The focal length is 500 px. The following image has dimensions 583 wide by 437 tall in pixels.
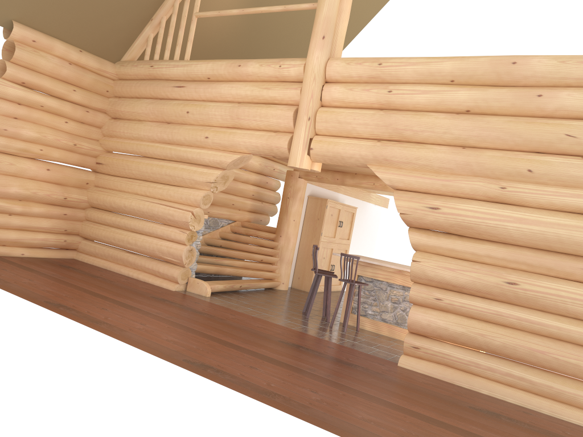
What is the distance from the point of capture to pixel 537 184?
6.53m

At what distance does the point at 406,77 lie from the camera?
25.0 feet

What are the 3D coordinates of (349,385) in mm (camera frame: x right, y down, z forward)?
(665, 1905, 5755)

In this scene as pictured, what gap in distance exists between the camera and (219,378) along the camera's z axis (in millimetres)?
5185

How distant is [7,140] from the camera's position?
31.2 ft

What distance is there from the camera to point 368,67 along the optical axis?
25.9 feet

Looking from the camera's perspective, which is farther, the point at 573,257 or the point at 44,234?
the point at 44,234

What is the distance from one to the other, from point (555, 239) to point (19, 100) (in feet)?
30.7

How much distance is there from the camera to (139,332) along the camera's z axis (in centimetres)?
629

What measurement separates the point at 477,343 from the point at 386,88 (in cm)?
393

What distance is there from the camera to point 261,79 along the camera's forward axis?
359 inches

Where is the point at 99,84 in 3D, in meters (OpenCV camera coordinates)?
(-4.12, -2.87, 10.82)

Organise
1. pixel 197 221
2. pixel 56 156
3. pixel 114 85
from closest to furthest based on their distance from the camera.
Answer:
pixel 197 221
pixel 56 156
pixel 114 85

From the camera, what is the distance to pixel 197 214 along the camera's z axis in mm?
9640

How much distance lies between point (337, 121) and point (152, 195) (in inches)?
170

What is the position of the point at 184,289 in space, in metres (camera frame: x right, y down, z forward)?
(-2.07, 1.37, 9.74)

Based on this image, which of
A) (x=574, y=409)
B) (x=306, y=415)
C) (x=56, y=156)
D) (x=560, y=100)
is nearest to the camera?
(x=306, y=415)

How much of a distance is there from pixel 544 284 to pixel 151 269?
22.7 feet

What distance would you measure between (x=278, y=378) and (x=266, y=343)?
138 cm

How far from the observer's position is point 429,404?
18.4 feet

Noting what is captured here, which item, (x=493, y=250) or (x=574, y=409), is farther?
(x=493, y=250)

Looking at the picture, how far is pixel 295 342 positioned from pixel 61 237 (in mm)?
6207

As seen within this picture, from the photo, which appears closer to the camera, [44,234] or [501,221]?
[501,221]
